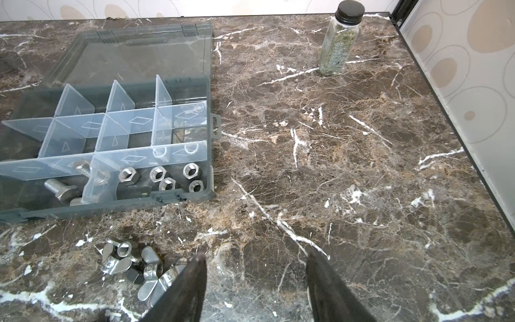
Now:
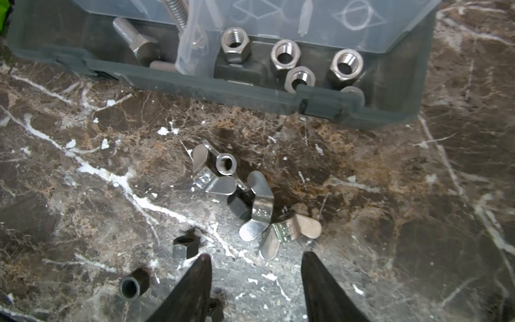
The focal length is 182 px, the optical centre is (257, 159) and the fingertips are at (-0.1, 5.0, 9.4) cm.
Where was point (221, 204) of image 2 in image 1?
[126, 281]
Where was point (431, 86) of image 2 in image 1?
[240, 167]
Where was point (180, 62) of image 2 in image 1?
[84, 198]
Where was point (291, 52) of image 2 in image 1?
[161, 171]
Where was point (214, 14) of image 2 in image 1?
[111, 164]
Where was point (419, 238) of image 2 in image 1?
[254, 251]
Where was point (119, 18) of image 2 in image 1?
[50, 179]
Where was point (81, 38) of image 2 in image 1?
[17, 198]
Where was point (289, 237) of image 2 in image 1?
[169, 283]
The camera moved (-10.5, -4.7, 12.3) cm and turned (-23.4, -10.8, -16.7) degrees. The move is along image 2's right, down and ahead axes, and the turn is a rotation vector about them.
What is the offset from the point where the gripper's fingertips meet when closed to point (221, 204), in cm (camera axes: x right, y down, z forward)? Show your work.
Match in image 1: (126, 281)
Lens distortion: small
Corrected for the turn = (126, 281) rotated by (23.4, 10.8, 16.7) degrees = (171, 159)
Parallax in x = 171 - 221 = -50 px
Pixels from centre = 171 - 257 = -86 px
Depth = (focal length * move right - pixels from centre * move ahead) / parallax = (182 * (-10.5) - (-86) * 12.3) / (-50) = (-1911 - (-1057.8)) / (-50) = -853.2 / (-50) = 17.1 cm
Right of the camera: about -3.3 cm
Down from the camera: about 4.0 cm
From the fingertips = (right, down, depth) - fingertips = (-3.3, 4.0, 17.1) - (-0.1, 5.0, 9.4) = (-3.2, -1.0, 7.7) cm
Would closing now pinch that exact spot? no
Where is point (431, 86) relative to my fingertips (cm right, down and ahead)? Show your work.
Match in image 1: (240, 167)
Lens distortion: small
Corrected for the turn = (240, 167) rotated by (23.4, 10.8, 16.7) degrees = (284, 90)
Parallax in x = 284 - 431 = -147 px
Pixels from centre = 284 - 257 = 27 px
Depth = (focal length * move right - pixels from centre * move ahead) / parallax = (182 * (-10.5) - 27 * 12.3) / (-147) = (-1911 - 332.1) / (-147) = -2243.1 / (-147) = 15.3 cm
Right of the camera: about 14.8 cm
Down from the camera: about -5.8 cm
From the fingertips = (right, down, depth) - fingertips = (14.8, -5.8, 15.3) - (-0.1, 5.0, 9.4) = (14.9, -10.8, 5.9) cm
Would closing now pinch that exact spot? no
